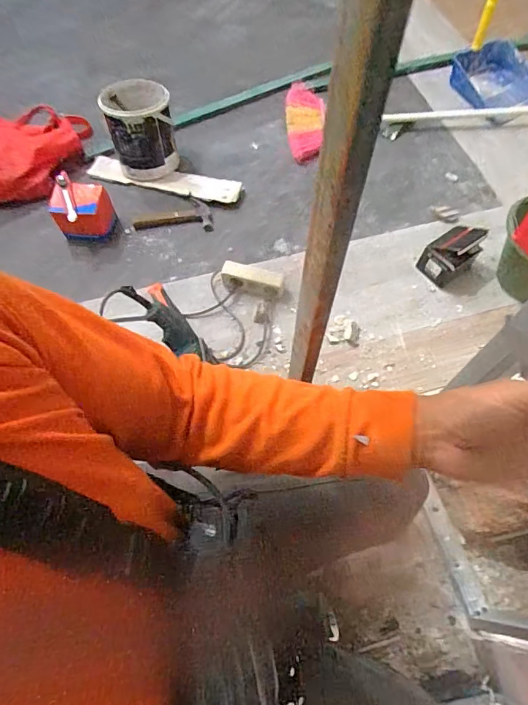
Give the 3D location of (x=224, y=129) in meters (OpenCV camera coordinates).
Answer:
(-0.132, -0.744, 1.430)

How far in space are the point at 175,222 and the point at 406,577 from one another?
101.8 cm

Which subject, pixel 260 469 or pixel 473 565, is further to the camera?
pixel 473 565

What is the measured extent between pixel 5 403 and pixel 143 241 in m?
1.032

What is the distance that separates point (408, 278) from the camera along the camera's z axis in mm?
1124

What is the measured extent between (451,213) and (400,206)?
0.465ft

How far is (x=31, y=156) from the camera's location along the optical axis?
1.325m

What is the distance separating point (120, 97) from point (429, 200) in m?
0.945

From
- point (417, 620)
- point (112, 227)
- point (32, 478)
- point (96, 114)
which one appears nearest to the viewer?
point (32, 478)

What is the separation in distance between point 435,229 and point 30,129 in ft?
4.186

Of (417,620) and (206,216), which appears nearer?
(417,620)

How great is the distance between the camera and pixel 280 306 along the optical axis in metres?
1.072

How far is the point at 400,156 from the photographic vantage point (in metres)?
1.360

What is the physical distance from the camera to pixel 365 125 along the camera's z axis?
0.210 meters

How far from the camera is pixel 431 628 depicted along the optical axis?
758mm

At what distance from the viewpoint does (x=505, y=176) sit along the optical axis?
1.433 metres

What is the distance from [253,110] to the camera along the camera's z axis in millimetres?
1418

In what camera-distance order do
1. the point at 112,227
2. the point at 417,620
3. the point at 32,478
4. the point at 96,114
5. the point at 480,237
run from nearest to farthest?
the point at 32,478 < the point at 417,620 < the point at 480,237 < the point at 112,227 < the point at 96,114

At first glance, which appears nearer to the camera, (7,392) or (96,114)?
(7,392)

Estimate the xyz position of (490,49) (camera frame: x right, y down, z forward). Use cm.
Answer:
(79.4, -106.0, 150.1)

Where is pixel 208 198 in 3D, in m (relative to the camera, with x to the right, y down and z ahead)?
(-0.158, -0.438, 1.224)

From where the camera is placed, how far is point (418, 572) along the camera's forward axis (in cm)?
79.1

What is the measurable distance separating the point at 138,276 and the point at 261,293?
35.7 centimetres
